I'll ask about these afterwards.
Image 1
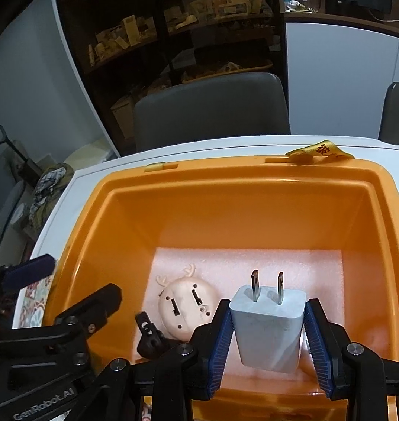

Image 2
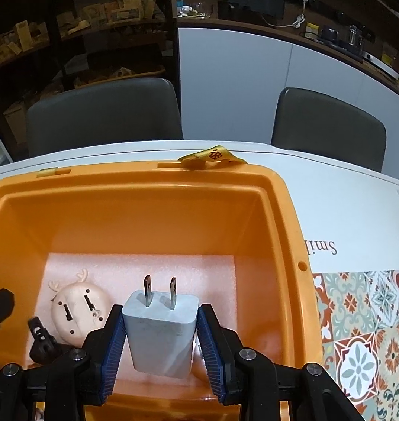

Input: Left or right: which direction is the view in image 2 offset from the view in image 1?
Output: right
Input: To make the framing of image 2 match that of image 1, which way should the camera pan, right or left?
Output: left
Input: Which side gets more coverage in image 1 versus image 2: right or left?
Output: left
